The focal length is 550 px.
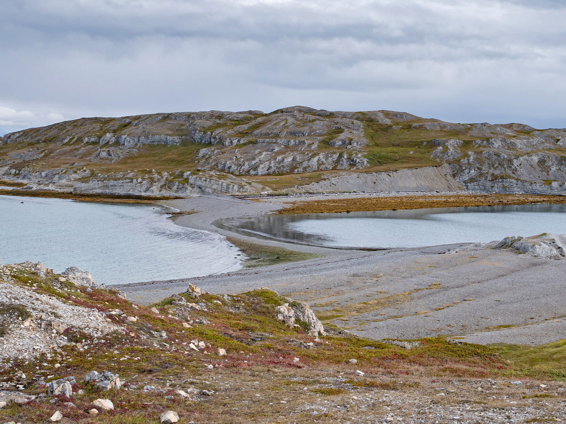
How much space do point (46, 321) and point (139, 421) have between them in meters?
7.29

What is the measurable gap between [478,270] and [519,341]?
25658mm

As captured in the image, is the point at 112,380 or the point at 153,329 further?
the point at 153,329

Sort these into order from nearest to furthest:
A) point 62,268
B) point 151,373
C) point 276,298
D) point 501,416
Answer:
1. point 501,416
2. point 151,373
3. point 276,298
4. point 62,268

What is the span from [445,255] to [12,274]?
169 feet

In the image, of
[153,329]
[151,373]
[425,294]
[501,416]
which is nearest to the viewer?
[501,416]

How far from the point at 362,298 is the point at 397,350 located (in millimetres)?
17742

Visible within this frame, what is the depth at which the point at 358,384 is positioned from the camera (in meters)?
20.3

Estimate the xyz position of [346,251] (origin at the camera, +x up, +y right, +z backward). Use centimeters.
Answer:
(-543, 880, -7311)

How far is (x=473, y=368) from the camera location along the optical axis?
25062mm

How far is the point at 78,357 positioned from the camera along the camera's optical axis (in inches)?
801

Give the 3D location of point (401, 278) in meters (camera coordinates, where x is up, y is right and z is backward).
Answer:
(-6.79, 12.10, -54.27)

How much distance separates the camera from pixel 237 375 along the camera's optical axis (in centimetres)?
2093

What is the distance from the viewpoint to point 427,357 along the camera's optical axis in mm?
27534

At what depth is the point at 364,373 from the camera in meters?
22.6

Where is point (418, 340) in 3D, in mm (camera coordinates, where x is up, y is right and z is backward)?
(-7949, 8383, -32796)

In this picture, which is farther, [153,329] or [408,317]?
[408,317]

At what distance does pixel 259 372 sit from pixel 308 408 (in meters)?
5.03

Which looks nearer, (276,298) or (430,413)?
(430,413)

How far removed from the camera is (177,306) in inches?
1162

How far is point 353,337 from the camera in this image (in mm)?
32606

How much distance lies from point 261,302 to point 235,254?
1541 inches

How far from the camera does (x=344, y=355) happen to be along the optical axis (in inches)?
1041
